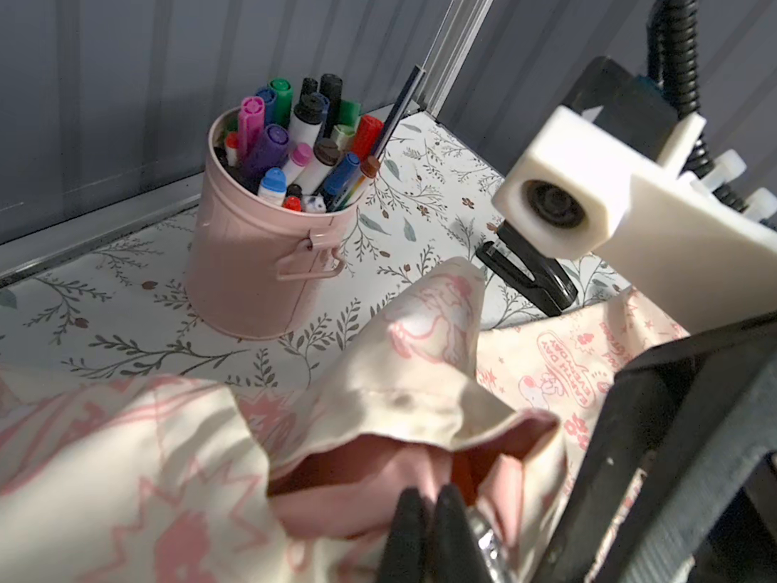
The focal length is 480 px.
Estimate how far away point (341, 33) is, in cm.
47.3
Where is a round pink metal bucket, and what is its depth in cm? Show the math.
Pixel: (263, 252)
Endpoints: (197, 217), (342, 240)
Span in the image = √((342 − 197)² + (240 − 217)²) = 147 px
True span ≈ 8.6 cm
Distance = focal length × true span ÷ span in the image = 480 × 8.6 ÷ 147 = 28.1 cm
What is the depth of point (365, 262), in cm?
41.8
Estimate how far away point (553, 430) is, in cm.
12.1
